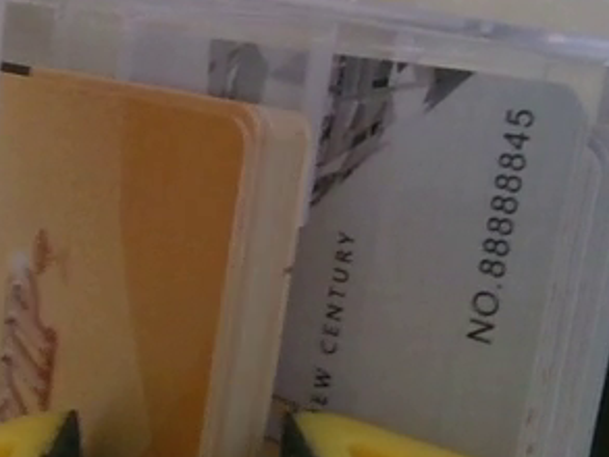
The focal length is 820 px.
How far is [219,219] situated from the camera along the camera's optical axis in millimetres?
80

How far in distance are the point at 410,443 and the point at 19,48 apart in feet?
0.255

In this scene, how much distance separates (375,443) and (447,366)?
0.012 m

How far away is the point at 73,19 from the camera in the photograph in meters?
0.119

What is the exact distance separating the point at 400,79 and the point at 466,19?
0.218ft

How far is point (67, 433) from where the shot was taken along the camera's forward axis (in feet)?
0.277

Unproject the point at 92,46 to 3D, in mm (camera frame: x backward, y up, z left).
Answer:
(-121, 28, 32)

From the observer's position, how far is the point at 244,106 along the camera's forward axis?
0.079 metres

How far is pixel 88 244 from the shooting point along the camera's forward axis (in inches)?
3.52

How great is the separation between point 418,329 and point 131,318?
0.031 meters

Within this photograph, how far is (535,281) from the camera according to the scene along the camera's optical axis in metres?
0.090

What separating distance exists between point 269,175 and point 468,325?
0.090 feet

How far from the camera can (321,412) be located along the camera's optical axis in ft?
0.300

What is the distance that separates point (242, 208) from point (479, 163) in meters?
0.027

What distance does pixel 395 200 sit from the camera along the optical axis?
0.300 feet

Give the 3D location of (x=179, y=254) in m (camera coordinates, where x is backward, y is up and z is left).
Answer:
(-0.083, -0.003, 0.013)

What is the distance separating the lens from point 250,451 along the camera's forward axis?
8.8cm

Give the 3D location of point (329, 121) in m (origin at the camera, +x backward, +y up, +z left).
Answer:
(-0.094, 0.012, -0.003)
